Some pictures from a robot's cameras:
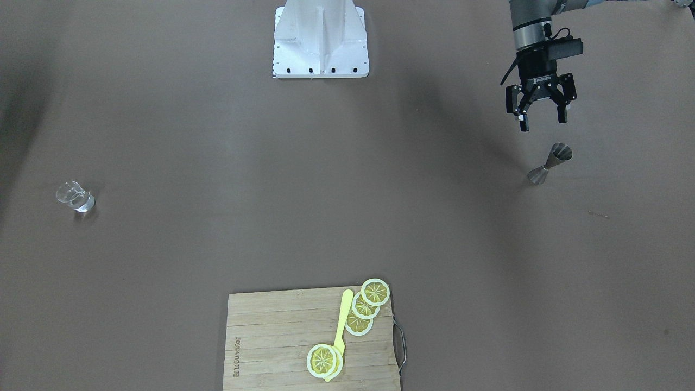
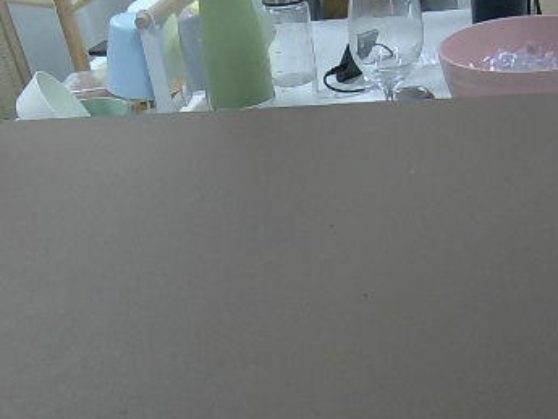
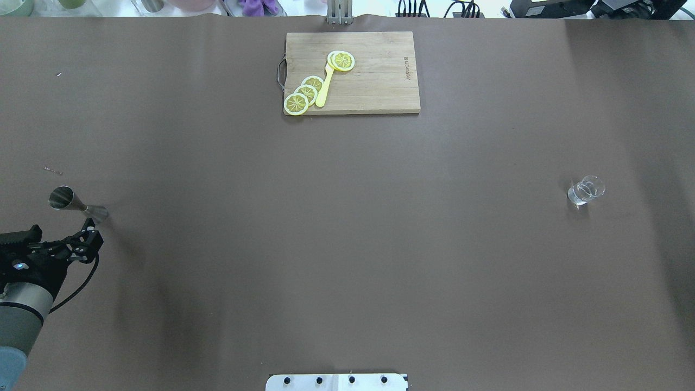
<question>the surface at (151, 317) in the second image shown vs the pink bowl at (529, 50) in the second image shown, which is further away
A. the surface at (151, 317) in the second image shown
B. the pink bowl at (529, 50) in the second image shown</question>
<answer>B. the pink bowl at (529, 50) in the second image shown</answer>
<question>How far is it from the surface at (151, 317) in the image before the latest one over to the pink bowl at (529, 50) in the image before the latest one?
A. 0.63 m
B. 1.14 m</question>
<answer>A. 0.63 m</answer>
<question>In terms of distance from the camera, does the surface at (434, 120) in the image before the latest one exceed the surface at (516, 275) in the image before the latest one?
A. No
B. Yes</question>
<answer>B. Yes</answer>
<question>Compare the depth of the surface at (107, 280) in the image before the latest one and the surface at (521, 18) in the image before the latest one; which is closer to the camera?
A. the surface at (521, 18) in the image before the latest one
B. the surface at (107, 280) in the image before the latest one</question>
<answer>B. the surface at (107, 280) in the image before the latest one</answer>
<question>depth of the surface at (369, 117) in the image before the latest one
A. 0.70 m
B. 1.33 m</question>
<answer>A. 0.70 m</answer>
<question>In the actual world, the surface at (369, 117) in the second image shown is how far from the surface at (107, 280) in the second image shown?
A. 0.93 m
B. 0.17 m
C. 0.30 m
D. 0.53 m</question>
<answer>C. 0.30 m</answer>
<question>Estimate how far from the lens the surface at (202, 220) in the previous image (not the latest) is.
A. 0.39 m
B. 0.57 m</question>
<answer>B. 0.57 m</answer>
